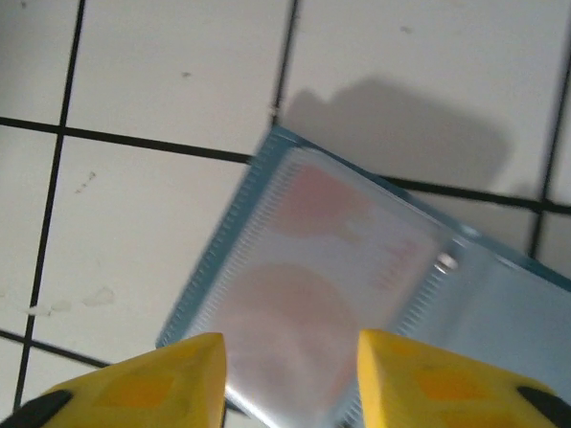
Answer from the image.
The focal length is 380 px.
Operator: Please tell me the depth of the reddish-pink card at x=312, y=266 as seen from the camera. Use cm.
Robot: 14.0 cm.
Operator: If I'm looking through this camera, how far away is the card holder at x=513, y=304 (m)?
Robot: 0.130 m.
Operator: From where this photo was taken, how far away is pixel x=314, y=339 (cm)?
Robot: 14.0 cm.
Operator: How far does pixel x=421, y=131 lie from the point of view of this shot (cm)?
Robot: 13.9 cm.
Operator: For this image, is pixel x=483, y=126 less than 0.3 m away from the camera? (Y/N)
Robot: Y.
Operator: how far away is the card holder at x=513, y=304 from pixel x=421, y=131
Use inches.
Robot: 2.7 in.
